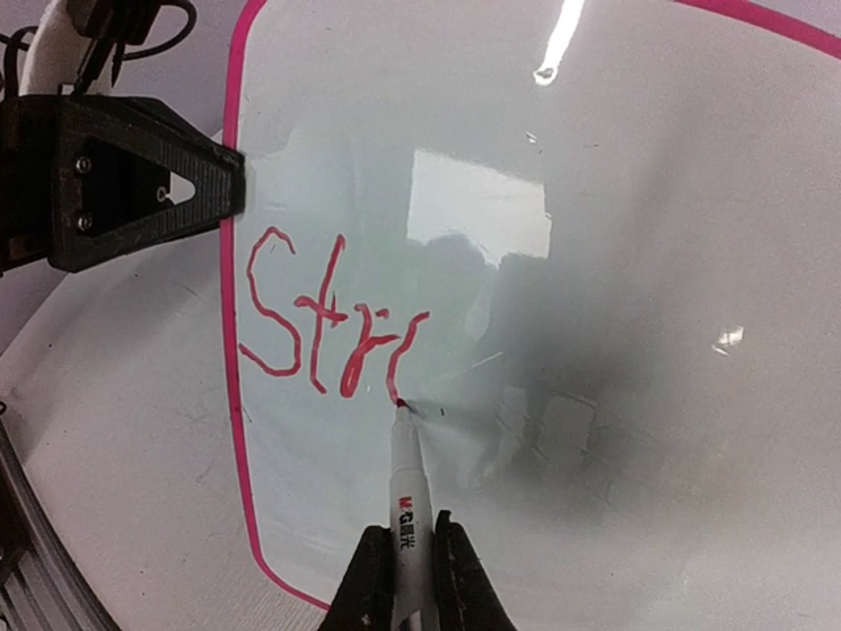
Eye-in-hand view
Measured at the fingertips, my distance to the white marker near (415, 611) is 32 millimeters.
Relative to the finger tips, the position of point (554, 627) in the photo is lower.
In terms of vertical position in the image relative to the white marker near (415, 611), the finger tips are further up.
